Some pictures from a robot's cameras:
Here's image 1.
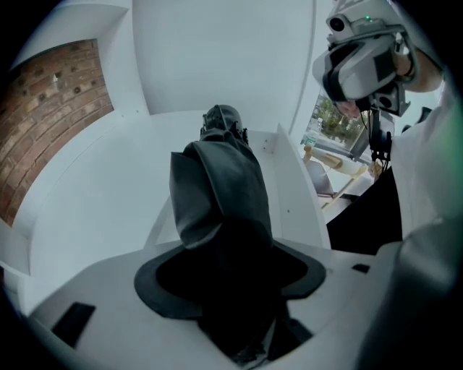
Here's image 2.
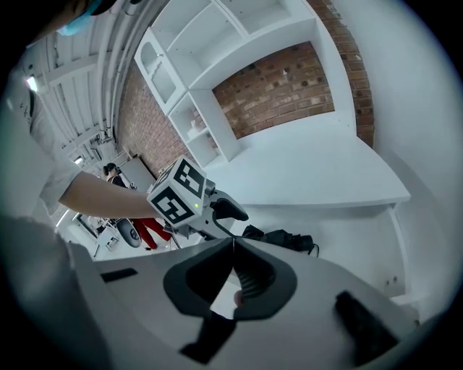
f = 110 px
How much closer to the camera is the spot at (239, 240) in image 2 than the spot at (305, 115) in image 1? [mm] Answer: 439
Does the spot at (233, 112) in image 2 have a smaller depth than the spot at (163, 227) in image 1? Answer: No.
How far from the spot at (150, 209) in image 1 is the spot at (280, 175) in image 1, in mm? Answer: 323
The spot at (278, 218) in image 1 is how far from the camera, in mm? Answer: 222
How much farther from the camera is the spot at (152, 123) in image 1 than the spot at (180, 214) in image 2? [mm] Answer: 170
